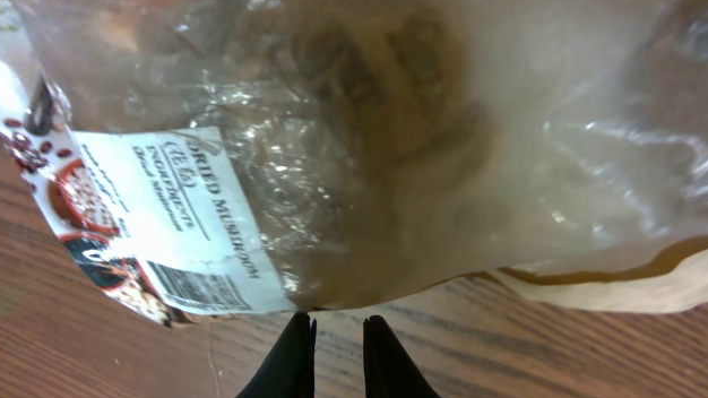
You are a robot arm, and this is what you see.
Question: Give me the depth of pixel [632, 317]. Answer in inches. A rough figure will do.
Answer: Pixel [632, 317] appears at a camera distance of 4 inches.

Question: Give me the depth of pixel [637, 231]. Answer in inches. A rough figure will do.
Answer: Pixel [637, 231] appears at a camera distance of 4 inches.

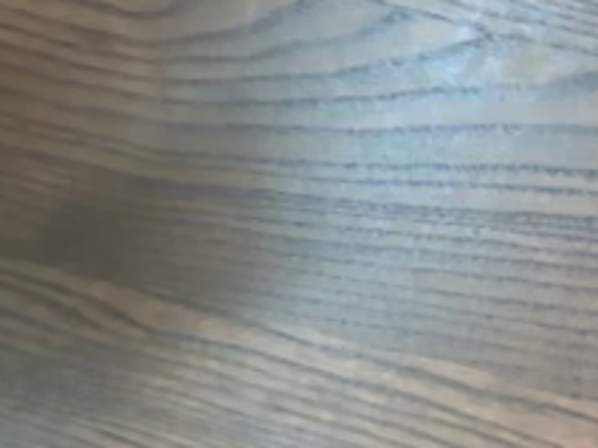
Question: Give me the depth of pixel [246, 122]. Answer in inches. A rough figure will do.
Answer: Pixel [246, 122] appears at a camera distance of 13 inches.

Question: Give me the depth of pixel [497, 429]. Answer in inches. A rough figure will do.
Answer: Pixel [497, 429] appears at a camera distance of 14 inches.

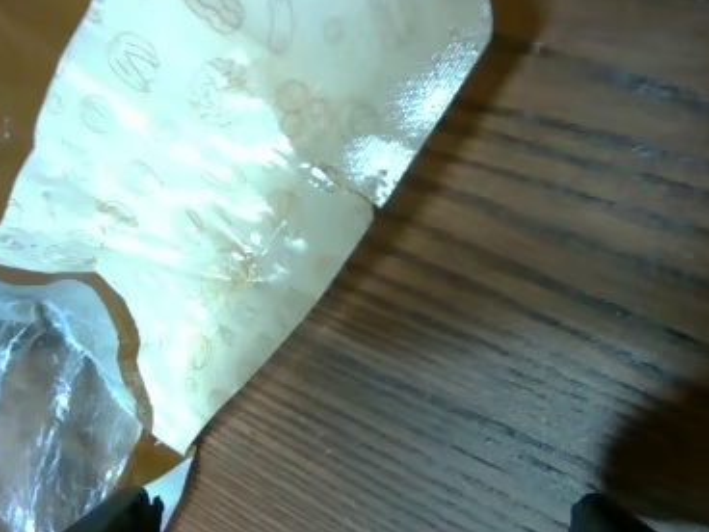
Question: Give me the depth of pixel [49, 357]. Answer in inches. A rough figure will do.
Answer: Pixel [49, 357] appears at a camera distance of 5 inches.

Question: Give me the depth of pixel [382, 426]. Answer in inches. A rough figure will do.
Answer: Pixel [382, 426] appears at a camera distance of 5 inches.

